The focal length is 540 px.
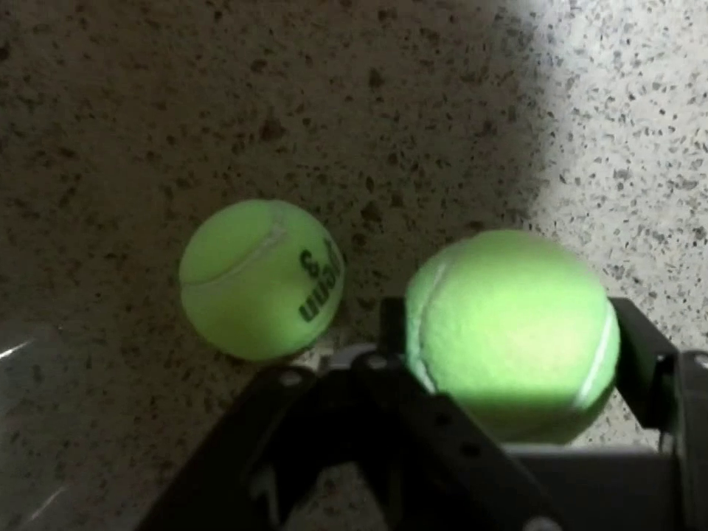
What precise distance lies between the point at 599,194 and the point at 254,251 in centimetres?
16.5

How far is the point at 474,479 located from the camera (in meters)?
0.08

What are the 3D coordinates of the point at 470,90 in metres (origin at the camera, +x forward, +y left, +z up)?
(0.247, -0.054, 0.081)

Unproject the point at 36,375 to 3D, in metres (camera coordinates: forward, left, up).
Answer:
(0.285, 0.157, -0.055)

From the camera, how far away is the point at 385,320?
14.6 cm

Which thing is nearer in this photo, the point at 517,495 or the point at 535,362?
the point at 517,495

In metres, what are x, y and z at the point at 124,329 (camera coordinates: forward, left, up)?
(0.279, 0.113, -0.032)

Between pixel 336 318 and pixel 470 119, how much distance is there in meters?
0.12

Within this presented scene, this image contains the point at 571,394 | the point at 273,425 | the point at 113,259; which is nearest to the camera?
the point at 273,425

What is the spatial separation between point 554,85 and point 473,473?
21.4 cm

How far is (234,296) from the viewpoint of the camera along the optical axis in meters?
0.21

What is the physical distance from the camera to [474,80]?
0.25 meters

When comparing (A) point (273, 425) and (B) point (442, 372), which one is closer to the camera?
(A) point (273, 425)

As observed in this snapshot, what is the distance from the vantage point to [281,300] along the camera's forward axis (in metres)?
0.21

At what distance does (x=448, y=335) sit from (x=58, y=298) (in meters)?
0.22

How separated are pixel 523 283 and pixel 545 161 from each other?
0.14 metres

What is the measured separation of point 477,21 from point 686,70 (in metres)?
0.10

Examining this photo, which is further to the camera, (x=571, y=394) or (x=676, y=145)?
(x=676, y=145)

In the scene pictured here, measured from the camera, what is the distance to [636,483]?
0.277 feet

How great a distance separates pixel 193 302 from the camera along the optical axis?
21.4 cm

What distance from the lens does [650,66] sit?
239 millimetres

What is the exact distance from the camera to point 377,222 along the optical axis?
0.859 ft

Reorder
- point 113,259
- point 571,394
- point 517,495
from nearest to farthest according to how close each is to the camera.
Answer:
point 517,495, point 571,394, point 113,259
